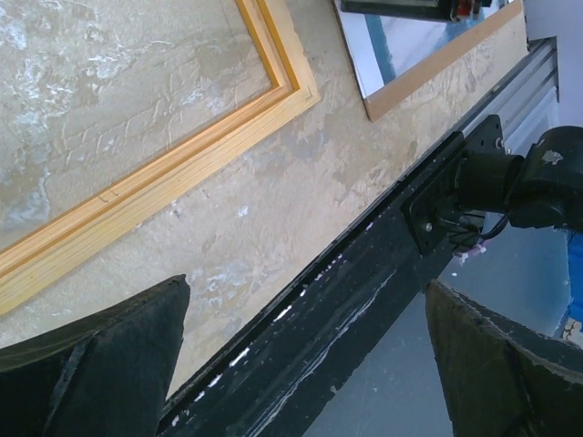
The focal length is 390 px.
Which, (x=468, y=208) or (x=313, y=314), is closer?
(x=313, y=314)

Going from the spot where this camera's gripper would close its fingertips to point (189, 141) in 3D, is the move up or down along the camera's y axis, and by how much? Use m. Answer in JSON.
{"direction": "up", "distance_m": 0.071}

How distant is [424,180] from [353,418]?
0.249 metres

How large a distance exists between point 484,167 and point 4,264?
38.9cm

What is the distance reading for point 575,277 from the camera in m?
0.729

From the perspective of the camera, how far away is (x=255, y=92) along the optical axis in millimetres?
261

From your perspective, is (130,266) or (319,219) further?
(319,219)

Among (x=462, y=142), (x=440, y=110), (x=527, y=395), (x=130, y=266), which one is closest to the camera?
(x=527, y=395)

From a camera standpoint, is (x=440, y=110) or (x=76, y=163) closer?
(x=76, y=163)

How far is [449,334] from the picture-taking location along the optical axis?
0.379 feet

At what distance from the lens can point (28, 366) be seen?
72mm

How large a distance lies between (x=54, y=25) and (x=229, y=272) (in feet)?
0.536

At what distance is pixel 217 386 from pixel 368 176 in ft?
0.675

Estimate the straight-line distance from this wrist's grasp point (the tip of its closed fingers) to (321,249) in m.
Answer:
0.172

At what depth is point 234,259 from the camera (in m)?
0.271

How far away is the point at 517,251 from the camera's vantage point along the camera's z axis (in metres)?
0.565

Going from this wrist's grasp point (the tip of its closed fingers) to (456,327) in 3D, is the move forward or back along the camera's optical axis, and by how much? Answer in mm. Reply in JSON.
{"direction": "back", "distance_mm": 40}

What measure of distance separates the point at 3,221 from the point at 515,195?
375 millimetres

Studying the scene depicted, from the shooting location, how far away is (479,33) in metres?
0.408

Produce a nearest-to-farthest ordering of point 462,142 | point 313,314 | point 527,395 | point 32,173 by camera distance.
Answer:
1. point 527,395
2. point 32,173
3. point 313,314
4. point 462,142

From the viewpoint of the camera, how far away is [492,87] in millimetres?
450

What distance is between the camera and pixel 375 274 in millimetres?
367

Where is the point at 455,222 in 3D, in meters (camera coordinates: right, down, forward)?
(0.183, 0.005, 0.419)

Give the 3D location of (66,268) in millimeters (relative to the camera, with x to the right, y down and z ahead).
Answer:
(-115, 26, 211)

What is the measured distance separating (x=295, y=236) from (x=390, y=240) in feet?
0.387

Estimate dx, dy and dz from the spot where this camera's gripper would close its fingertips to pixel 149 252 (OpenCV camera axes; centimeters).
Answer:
(-8.8, -0.6, 8.8)

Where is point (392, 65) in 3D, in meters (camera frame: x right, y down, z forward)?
(0.087, -0.132, 0.331)
